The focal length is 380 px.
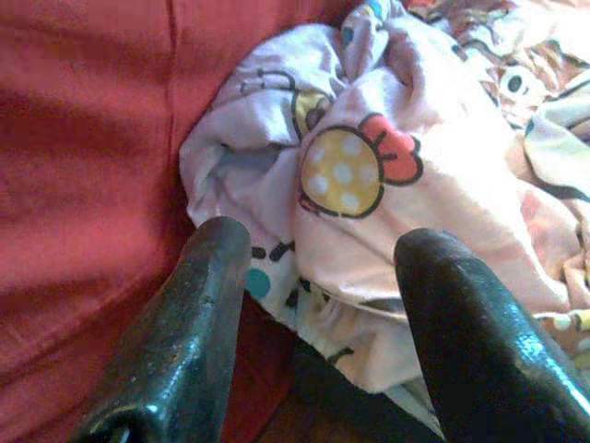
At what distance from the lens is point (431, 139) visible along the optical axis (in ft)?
0.825

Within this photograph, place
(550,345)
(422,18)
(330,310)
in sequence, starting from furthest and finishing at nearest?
(422,18), (330,310), (550,345)

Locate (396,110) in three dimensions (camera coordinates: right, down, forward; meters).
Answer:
(0.077, -0.083, 0.273)

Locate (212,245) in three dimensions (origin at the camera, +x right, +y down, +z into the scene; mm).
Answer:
(-18, 5, 85)

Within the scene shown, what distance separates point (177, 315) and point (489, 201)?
0.772 ft

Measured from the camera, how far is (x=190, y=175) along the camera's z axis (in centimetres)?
30.1

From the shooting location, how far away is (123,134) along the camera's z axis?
211mm

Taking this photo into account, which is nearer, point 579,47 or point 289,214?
point 289,214

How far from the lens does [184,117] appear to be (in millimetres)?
275

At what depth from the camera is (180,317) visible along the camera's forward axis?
0.061 meters

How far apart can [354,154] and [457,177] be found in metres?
0.070

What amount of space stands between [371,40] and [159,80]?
8.76 inches

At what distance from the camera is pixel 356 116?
0.266m

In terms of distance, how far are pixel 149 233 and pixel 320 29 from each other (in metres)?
0.270

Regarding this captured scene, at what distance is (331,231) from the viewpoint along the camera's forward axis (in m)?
0.259

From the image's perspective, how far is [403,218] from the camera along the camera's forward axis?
250mm

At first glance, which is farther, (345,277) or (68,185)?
(345,277)

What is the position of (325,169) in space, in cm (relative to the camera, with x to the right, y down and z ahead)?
(2.3, -3.8, 26.5)

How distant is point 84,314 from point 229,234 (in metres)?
0.205

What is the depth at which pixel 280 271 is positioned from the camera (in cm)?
27.8

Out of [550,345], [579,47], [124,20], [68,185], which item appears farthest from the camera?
[579,47]

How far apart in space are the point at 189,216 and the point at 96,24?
167 millimetres

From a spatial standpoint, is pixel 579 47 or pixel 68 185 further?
pixel 579 47
